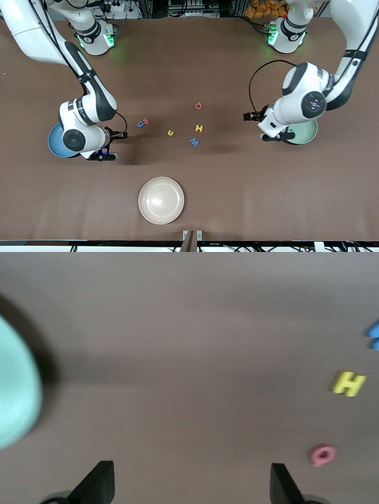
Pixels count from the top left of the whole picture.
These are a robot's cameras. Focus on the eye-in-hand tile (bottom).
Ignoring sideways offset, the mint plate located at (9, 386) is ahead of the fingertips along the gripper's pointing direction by 129 mm.
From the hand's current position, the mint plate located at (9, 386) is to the left.
